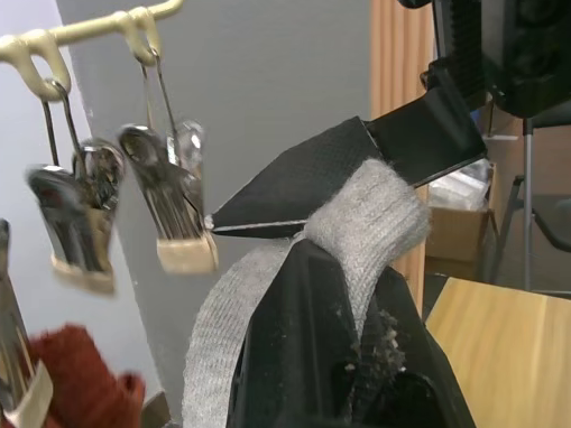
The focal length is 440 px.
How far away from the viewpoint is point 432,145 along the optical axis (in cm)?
12.2

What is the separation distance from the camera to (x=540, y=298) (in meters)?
0.402

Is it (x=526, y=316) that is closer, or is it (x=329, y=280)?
(x=329, y=280)

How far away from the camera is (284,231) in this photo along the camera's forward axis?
122 millimetres

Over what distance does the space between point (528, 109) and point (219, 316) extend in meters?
0.080

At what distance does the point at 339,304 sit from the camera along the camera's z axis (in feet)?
0.219

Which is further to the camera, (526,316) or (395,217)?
(526,316)

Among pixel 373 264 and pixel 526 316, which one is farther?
pixel 526 316

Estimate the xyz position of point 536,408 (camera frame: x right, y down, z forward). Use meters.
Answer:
(0.183, 0.141, 0.308)

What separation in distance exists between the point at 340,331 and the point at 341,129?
7.7 cm

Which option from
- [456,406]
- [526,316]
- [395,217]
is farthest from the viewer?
[526,316]

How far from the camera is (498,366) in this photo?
35.0cm

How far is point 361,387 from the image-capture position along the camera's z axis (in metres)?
0.062

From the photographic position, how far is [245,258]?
0.371 ft

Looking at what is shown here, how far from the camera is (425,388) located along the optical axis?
6.0cm

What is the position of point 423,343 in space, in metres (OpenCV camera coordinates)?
(0.021, 0.020, 0.066)

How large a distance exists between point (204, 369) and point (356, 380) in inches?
2.06

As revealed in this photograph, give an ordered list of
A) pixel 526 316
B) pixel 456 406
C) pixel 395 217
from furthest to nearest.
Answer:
pixel 526 316 → pixel 395 217 → pixel 456 406

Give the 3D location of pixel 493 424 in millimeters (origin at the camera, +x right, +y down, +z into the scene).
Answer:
(150, 152, 307)

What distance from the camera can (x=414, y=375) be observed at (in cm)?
6.1

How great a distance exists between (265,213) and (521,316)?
1.168ft

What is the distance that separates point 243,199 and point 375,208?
2.19 inches

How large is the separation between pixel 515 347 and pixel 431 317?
0.270ft
